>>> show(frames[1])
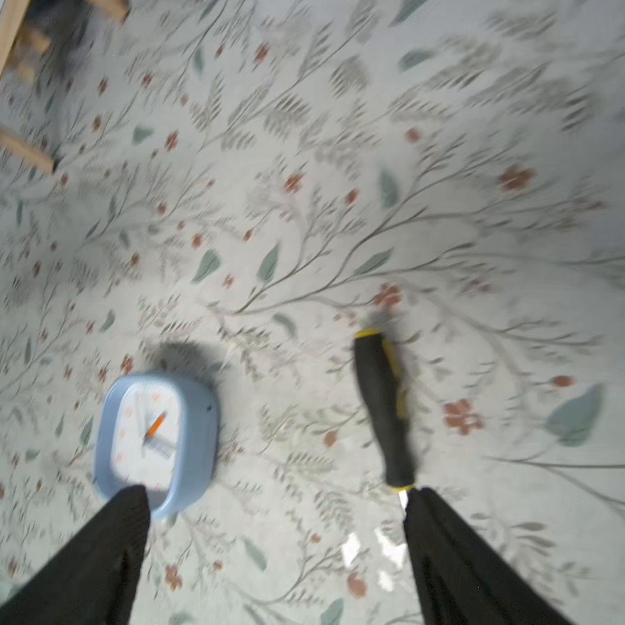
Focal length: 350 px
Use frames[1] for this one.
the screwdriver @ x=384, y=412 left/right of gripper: right
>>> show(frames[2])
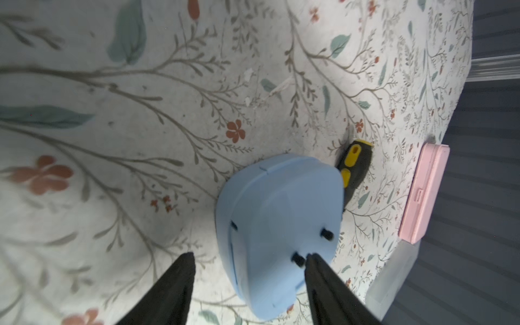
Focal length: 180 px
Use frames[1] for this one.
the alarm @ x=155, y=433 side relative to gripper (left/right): left
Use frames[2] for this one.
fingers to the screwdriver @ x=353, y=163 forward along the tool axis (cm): 10.3
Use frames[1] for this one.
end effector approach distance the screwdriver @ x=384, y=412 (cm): 8.9
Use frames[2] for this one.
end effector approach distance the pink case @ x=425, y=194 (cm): 23.6
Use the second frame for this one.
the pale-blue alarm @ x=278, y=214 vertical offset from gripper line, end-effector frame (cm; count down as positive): -1.7
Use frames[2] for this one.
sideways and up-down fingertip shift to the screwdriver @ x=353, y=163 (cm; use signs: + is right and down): [10.2, -0.1]
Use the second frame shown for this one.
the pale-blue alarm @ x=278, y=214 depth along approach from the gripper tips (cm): 1.5
